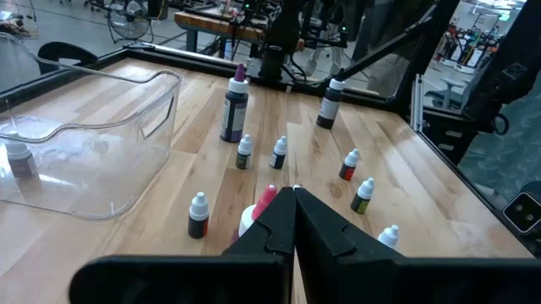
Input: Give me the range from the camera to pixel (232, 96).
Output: Around 15.5 in.
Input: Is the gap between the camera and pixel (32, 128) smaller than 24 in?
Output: yes
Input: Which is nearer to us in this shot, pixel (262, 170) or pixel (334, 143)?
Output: The closer one is pixel (262, 170).
